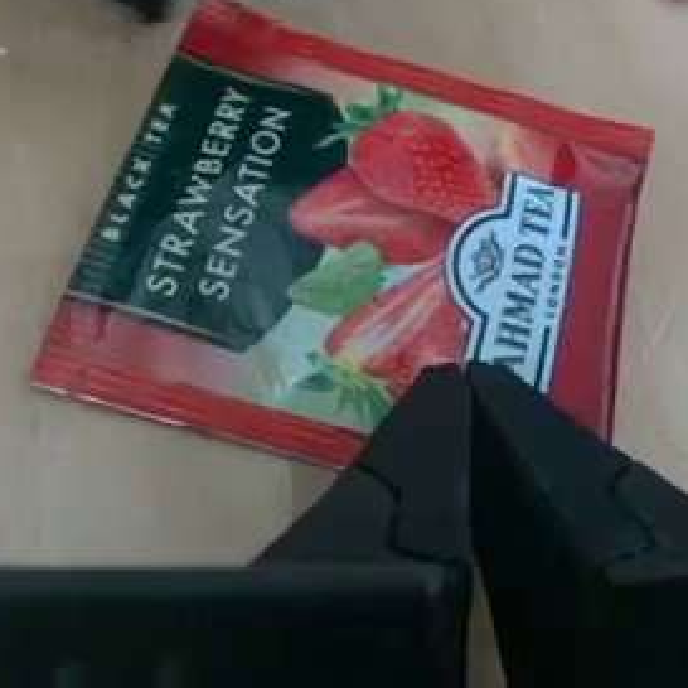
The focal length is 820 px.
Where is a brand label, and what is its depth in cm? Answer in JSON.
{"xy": [538, 286], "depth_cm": 13.1}
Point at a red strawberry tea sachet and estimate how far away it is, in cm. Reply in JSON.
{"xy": [321, 260], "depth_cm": 12.6}
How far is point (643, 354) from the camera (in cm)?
13.2
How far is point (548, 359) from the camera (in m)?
0.125
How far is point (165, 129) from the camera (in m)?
0.134
